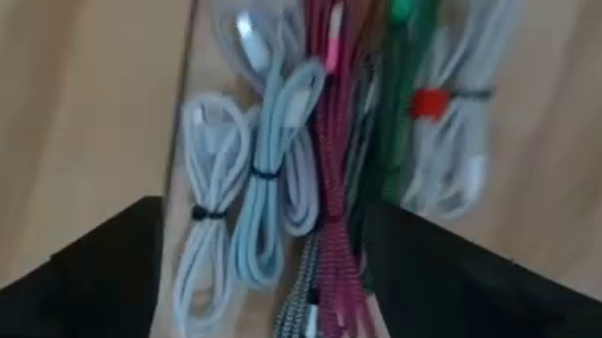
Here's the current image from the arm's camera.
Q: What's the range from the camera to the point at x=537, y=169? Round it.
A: 11 inches
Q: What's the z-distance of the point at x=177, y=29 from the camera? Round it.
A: 9 inches
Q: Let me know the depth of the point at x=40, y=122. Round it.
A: 8 inches
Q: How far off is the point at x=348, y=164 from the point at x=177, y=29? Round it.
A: 4 inches
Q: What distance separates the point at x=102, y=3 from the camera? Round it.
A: 8 inches
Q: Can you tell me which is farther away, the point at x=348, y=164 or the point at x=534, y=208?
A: the point at x=534, y=208
